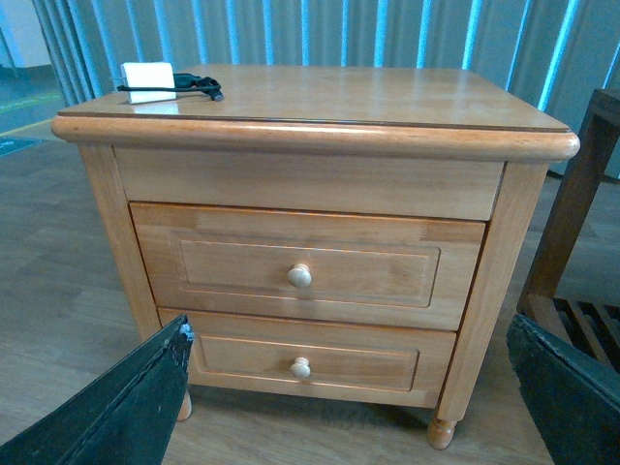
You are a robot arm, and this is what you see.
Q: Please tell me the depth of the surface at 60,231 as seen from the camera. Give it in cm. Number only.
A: 118.1
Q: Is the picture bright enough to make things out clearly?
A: Yes, evenly lit and clear
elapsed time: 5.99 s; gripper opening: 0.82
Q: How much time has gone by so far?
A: So far, 5.99 seconds have gone by.
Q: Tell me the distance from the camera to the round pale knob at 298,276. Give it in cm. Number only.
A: 41.0
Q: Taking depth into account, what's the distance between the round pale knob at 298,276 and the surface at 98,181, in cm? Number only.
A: 22.6
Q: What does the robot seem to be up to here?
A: Possibly approaching the cabinet to open a drawer
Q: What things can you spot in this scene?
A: Wooden cabinet, white block with dark cord, gripper fingers, dark slatted furniture
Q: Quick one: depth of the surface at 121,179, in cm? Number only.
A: 38.6
